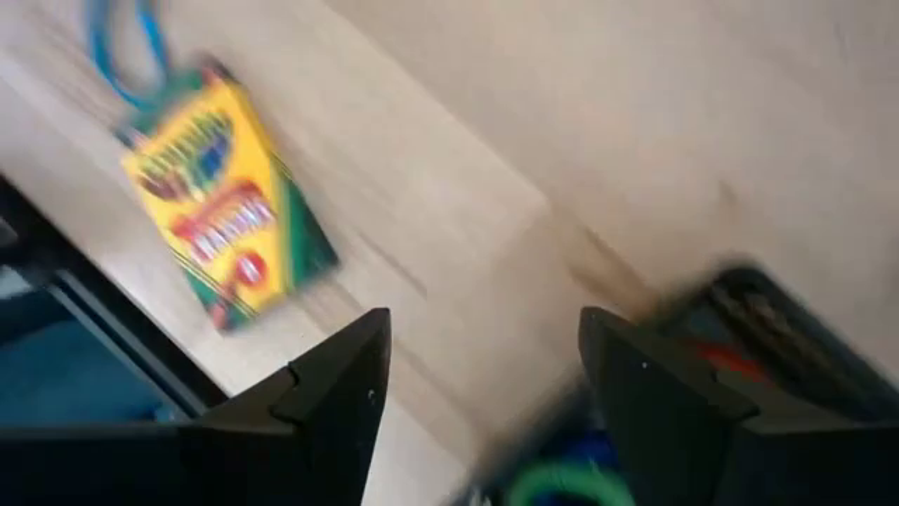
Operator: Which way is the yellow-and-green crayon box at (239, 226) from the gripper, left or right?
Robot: Left.
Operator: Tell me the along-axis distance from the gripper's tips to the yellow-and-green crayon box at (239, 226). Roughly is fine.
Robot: 11cm.
